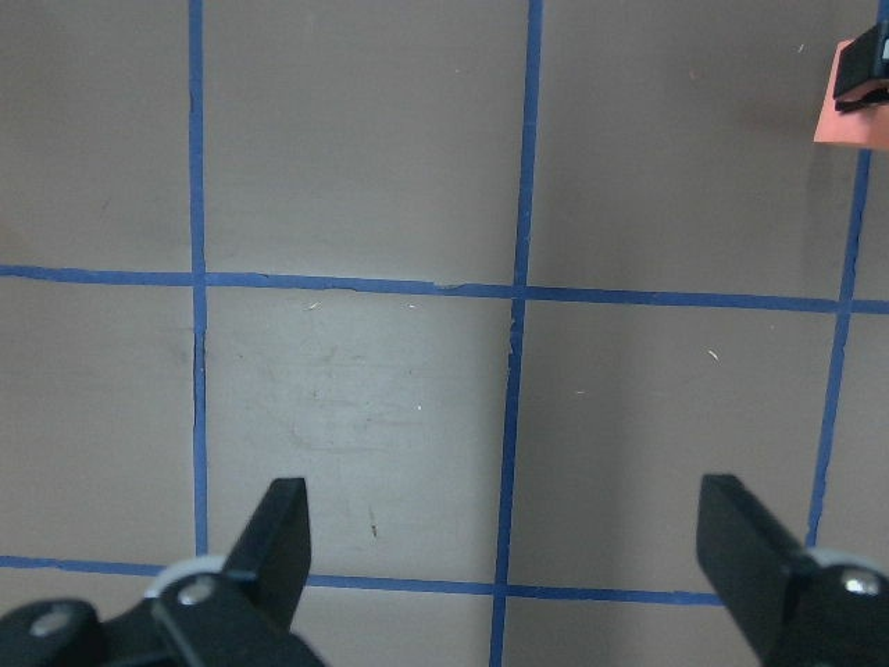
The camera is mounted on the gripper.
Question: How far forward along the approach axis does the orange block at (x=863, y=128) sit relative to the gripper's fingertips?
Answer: Approximately 0.258 m

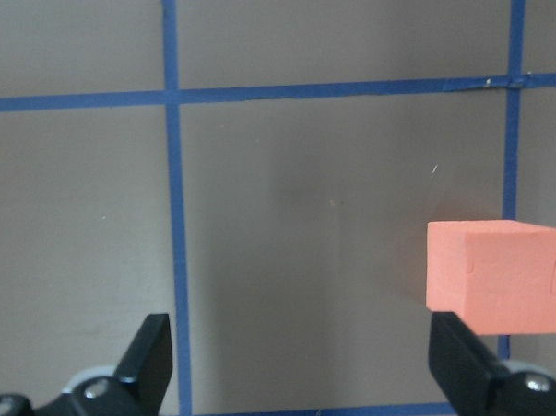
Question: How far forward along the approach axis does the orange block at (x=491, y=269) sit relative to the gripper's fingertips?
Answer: Approximately 0.101 m

